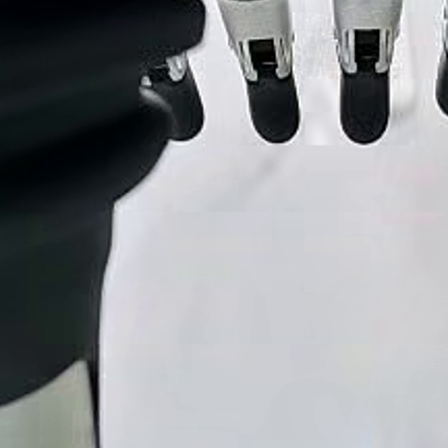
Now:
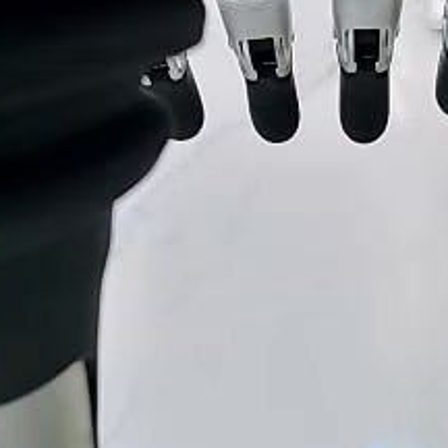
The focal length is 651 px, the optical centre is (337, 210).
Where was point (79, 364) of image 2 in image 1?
on the gripper
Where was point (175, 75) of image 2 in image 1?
on the gripper
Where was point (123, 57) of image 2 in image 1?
on the gripper
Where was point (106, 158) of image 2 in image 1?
on the gripper
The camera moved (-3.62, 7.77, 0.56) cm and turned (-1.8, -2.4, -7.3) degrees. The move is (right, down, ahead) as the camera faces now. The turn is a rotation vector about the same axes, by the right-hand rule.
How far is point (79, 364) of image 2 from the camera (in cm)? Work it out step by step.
Same point in image 1: it moves with the camera, so can't triangulate
Depth by eye ≈ 7.4 cm
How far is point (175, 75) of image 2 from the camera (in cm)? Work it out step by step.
Same point in image 1: it moves with the camera, so can't triangulate
Depth by eye ≈ 15.4 cm
